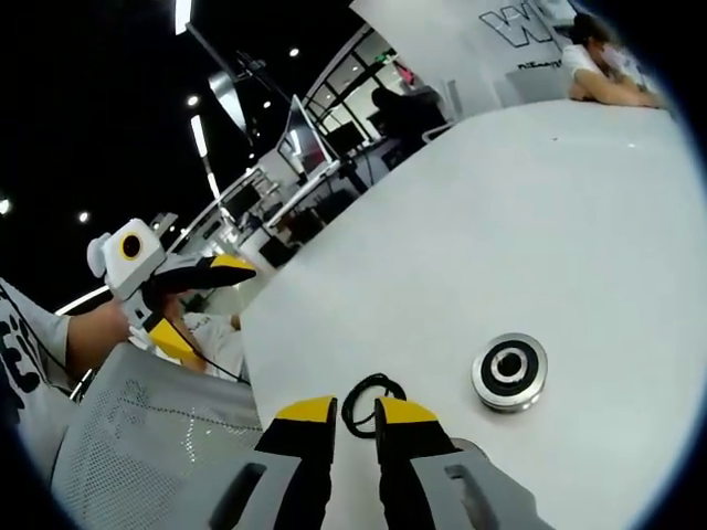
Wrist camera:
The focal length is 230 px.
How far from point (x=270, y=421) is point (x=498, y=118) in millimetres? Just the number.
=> 937
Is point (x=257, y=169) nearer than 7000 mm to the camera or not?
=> Yes
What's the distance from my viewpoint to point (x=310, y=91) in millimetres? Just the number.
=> 2962
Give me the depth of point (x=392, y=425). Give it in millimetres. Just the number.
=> 79
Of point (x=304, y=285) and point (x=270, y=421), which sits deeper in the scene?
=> point (x=304, y=285)
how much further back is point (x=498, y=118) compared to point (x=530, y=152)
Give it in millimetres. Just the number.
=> 264
